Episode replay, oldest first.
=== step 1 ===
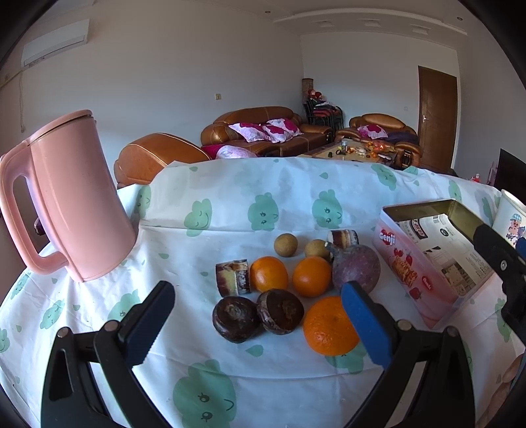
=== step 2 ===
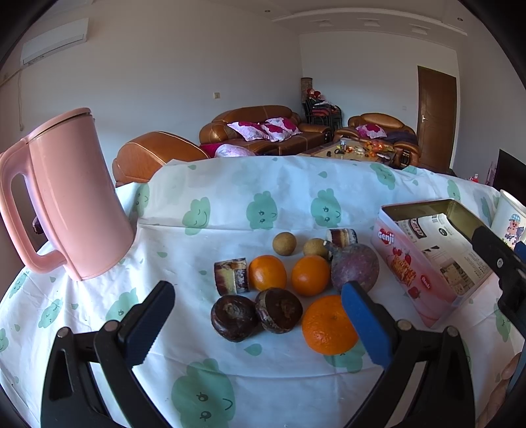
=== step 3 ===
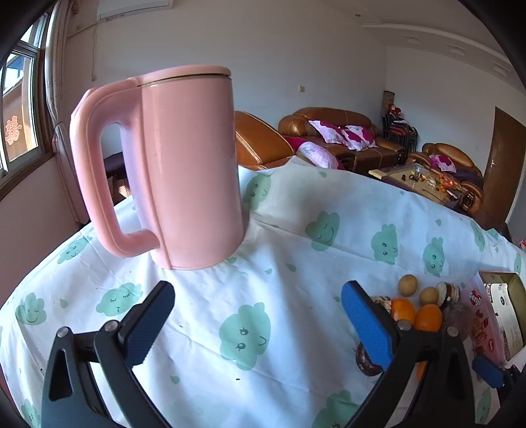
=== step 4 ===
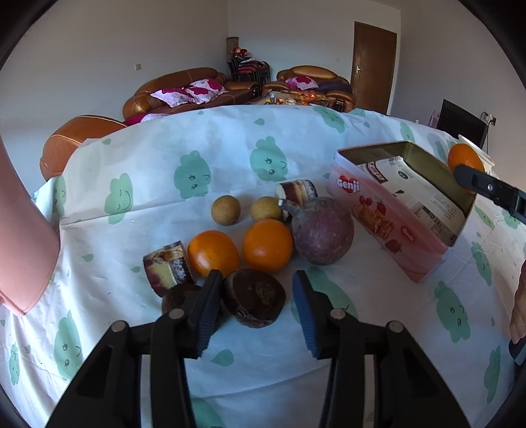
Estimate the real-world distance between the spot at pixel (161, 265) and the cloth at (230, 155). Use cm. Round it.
~16 centimeters

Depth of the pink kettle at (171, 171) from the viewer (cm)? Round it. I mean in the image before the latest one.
~16 centimeters

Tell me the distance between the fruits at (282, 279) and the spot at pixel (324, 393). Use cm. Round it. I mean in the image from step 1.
~10 centimeters

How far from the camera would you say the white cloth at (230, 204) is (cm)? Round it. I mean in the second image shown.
~29 centimeters

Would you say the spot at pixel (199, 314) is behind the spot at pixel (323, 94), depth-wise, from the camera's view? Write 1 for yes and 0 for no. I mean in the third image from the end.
0

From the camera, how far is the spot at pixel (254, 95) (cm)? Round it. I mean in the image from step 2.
~282 centimeters

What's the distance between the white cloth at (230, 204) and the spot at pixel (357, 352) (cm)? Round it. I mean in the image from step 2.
~24 centimeters

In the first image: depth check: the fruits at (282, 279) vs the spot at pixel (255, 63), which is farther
The spot at pixel (255, 63)

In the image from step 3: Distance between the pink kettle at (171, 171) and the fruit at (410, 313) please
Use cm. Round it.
~26 centimeters

